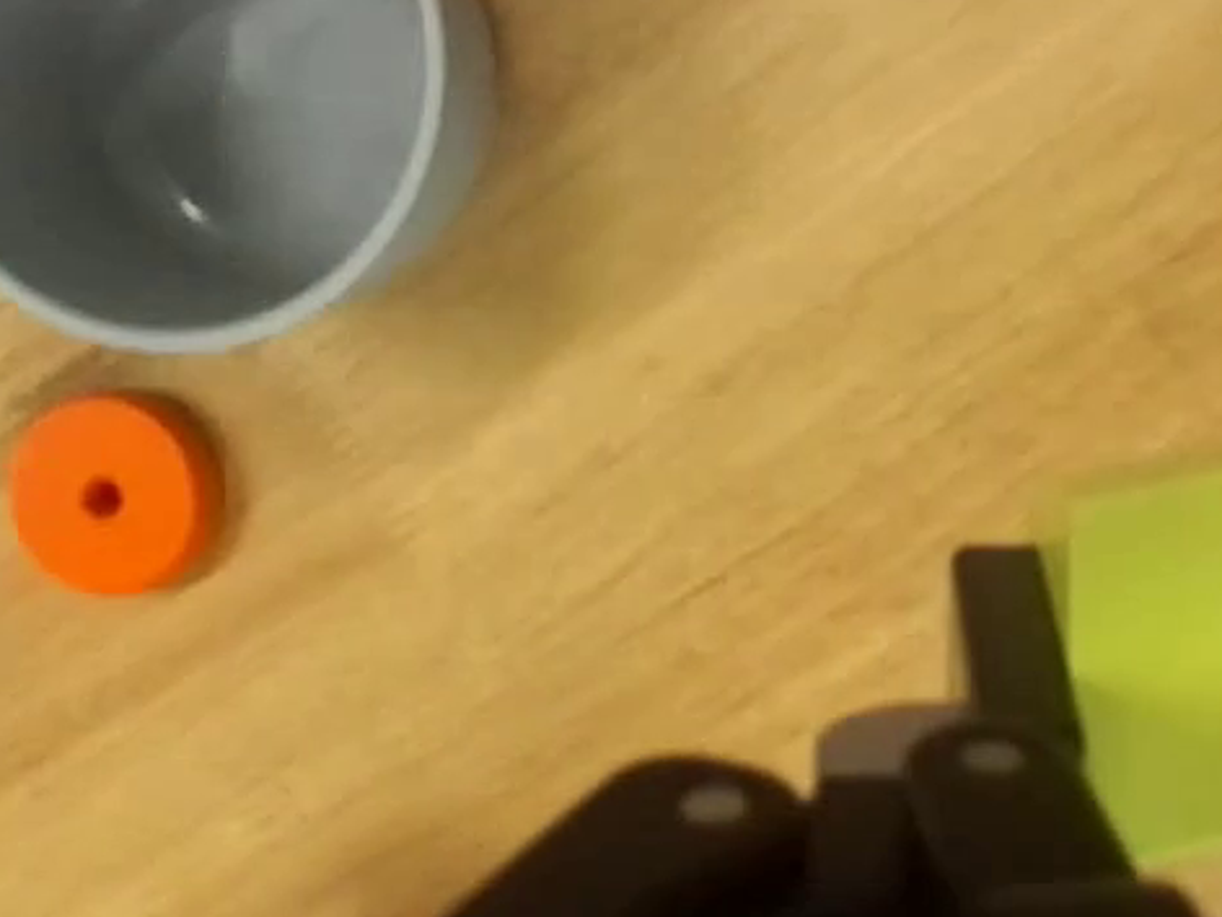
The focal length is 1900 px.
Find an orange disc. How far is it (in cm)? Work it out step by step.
Location: (115, 490)
Opposite edges: (9, 494), (218, 494)
Span in pixels = 218 - 9 = 209 px
Actual span ≈ 3.8 cm
Distance = focal length · actual span / span in pixels = 1900 · 3.8 / 209 = 34.5 cm
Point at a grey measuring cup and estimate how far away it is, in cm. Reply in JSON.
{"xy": [151, 29], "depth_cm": 33.5}
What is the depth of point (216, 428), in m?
0.35
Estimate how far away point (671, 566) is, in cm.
34.5
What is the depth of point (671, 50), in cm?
33.3
